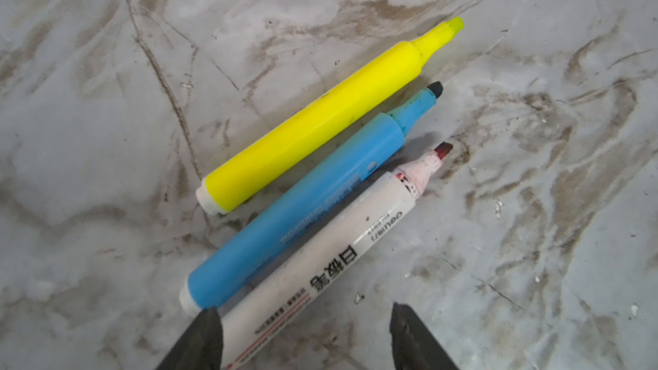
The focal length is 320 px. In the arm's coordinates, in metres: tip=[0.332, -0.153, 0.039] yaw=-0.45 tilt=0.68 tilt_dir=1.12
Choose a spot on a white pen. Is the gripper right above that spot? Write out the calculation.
White pen: at (258, 317)
Where the gripper would land: (310, 307)
Gap right in the picture ~ -0.017 m
Gap up in the picture ~ -0.003 m
Picture right, in the arm's axes = (cos(yaw), sin(yaw)) = (cos(-0.45), sin(-0.45)) = (0.900, -0.435)
Picture up, in the arm's axes = (-sin(yaw), cos(yaw)) = (0.435, 0.900)
Move = gap right * picture right + gap up * picture up = -0.017 * (0.900, -0.435) + (-0.003) * (0.435, 0.900) = (-0.017, 0.005) m
Goal = tip + move = (0.332, -0.153) + (-0.017, 0.005) = (0.315, -0.148) m
Length of the move = sqrt((-0.017)**2 + 0.005**2) = 0.018 m
Lined up (within 0.02 m)? 0.018 < 0.02, so yes
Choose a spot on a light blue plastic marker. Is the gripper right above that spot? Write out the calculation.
Light blue plastic marker: at (252, 249)
Where the gripper would land: (310, 307)
Gap right in the picture ~ -0.021 m
Gap up in the picture ~ 0.018 m
Picture right, in the arm's axes = (cos(yaw), sin(yaw)) = (cos(-0.45), sin(-0.45)) = (0.900, -0.435)
Picture up, in the arm's axes = (-sin(yaw), cos(yaw)) = (0.435, 0.900)
Move = gap right * picture right + gap up * picture up = -0.021 * (0.900, -0.435) + 0.018 * (0.435, 0.900) = (-0.011, 0.025) m
Goal = tip + move = (0.332, -0.153) + (-0.011, 0.025) = (0.321, -0.128) m
Length of the move = sqrt((-0.011)**2 + 0.025**2) = 0.027 m
Lined up (within 0.02 m)? 0.027 >= 0.02, so no
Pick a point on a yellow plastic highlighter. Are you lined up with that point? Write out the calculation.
Yellow plastic highlighter: at (229, 185)
Where the gripper would land: (310, 307)
Gap right in the picture ~ -0.030 m
Gap up in the picture ~ 0.039 m
Picture right, in the arm's axes = (cos(yaw), sin(yaw)) = (cos(-0.45), sin(-0.45)) = (0.900, -0.435)
Picture up, in the arm's axes = (-sin(yaw), cos(yaw)) = (0.435, 0.900)
Move = gap right * picture right + gap up * picture up = -0.030 * (0.900, -0.435) + 0.039 * (0.435, 0.900) = (-0.010, 0.048) m
Goal = tip + move = (0.332, -0.153) + (-0.010, 0.048) = (0.322, -0.105) m
Length of the move = sqrt((-0.010)**2 + 0.048**2) = 0.049 m
Lined up (within 0.02 m)? 0.049 >= 0.02, so no
